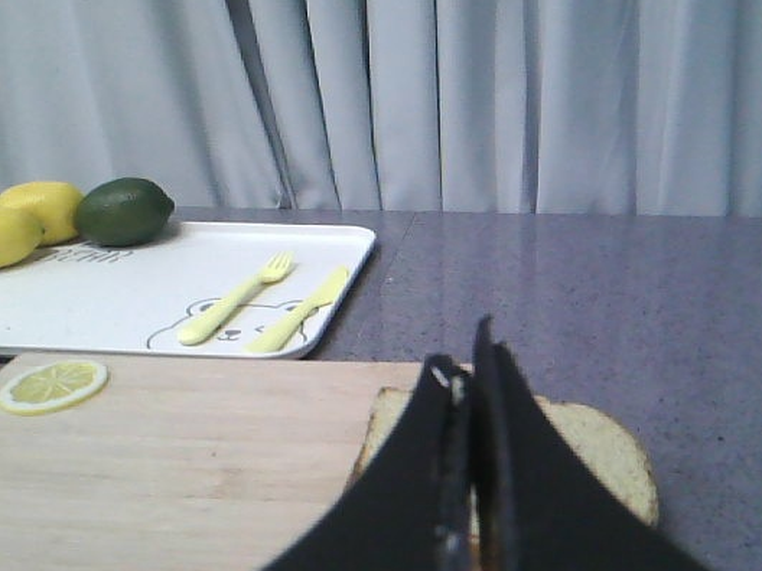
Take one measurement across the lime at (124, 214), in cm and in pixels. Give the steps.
Actual size ≈ 6.7 cm
Opposite edges: (124, 178), (124, 245)
Size in the image = 245 - 178 = 67 px
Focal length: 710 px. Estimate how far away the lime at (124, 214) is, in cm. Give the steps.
Depth = focal length · actual size / size in the image = 710 · 6.7 / 67 = 71.0 cm
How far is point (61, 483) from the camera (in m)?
0.354
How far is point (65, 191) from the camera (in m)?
0.718
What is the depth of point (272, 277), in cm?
62.1
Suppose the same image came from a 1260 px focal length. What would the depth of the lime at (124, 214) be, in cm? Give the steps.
Depth = focal length · actual size / size in the image = 1260 · 6.7 / 67 = 126.0 cm
